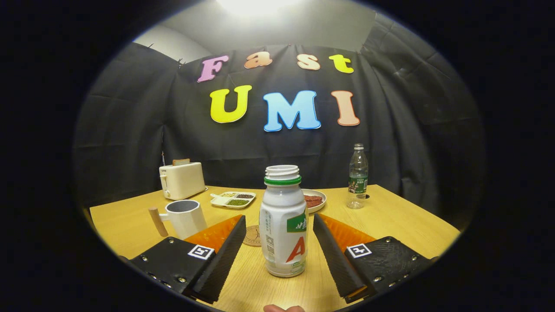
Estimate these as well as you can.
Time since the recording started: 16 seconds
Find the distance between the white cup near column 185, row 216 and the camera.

The scene depth at the white cup near column 185, row 216 is 7.5 in.

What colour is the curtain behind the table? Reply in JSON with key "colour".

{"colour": "black"}

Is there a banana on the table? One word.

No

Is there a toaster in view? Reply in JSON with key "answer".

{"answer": "yes"}

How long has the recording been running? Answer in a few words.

16 seconds

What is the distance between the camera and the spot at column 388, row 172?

From the lens, the spot at column 388, row 172 is about 27.2 in away.

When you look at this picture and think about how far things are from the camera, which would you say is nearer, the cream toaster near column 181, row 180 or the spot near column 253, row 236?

For the cream toaster near column 181, row 180 versus the spot near column 253, row 236, closer to the camera is the spot near column 253, row 236.

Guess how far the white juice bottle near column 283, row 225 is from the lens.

In camera coordinates, the white juice bottle near column 283, row 225 has a depth of 4.5 in.

